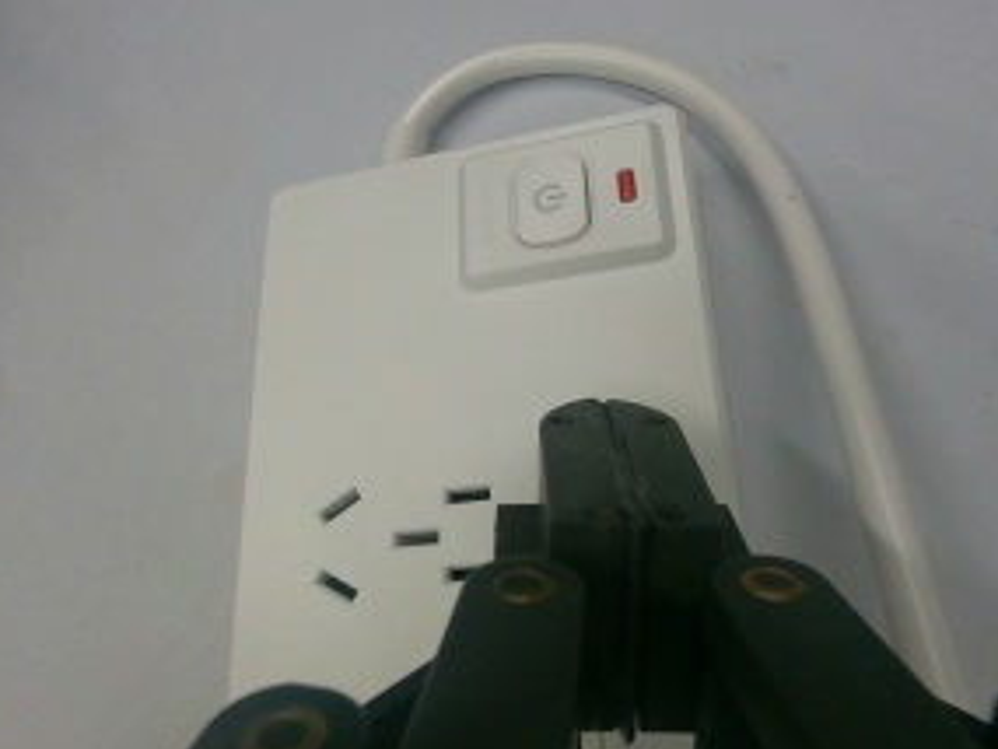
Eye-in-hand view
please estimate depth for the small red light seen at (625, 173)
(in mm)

about 133 mm

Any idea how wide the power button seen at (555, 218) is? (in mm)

about 13 mm

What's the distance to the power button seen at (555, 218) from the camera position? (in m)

about 0.134 m

